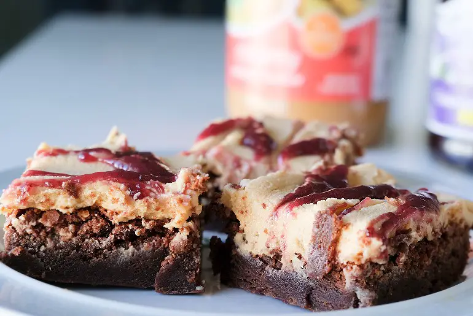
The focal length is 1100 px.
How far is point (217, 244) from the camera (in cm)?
32.4
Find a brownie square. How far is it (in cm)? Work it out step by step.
Pixel: (264, 153)
Edge pixels: (168, 162), (358, 133)
Apparent span = sqrt((358 - 168)^2 + (162 - 133)^2) = 192 px
Real span: about 6.2 cm
Depth = focal length * real span / apparent span = 1100 * 6.2 / 192 = 35.5 cm
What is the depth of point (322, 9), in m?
0.424
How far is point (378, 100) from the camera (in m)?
0.444
